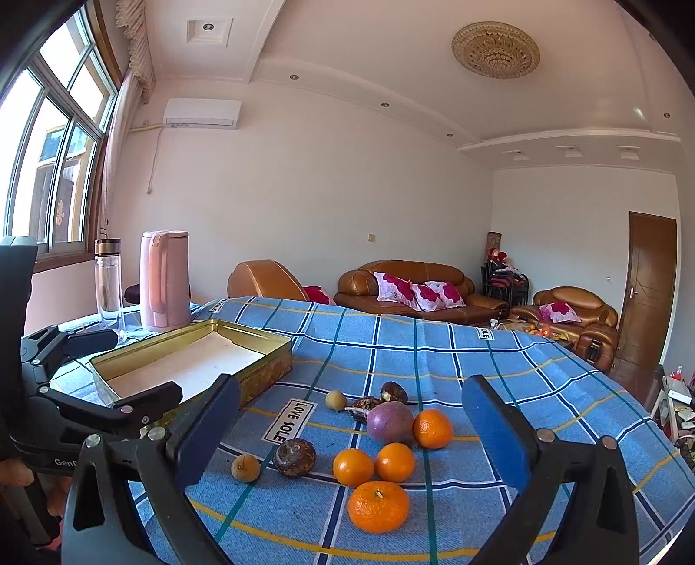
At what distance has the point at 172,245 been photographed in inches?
19.19

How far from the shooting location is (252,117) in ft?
7.110

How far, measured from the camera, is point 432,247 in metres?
3.610

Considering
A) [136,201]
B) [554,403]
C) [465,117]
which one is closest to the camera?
[554,403]

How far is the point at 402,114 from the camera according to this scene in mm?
2812

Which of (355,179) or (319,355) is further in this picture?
(355,179)

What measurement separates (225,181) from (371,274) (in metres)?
1.821

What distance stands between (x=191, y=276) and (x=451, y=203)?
11.817 feet

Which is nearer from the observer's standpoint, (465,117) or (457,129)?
(465,117)

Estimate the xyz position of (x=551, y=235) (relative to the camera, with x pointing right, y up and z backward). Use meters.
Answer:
(3.123, 0.983, -3.194)

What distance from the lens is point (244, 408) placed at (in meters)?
0.300

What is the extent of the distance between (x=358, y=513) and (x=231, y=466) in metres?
0.119

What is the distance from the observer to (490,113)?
94.39 inches

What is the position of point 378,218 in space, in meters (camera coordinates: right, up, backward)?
(0.344, 0.981, -3.136)

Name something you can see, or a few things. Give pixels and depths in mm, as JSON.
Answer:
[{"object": "tin", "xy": [268, 361], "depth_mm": 356}]

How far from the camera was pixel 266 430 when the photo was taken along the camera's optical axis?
265 mm

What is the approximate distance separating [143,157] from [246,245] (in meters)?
1.512

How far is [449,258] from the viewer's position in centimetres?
380.9
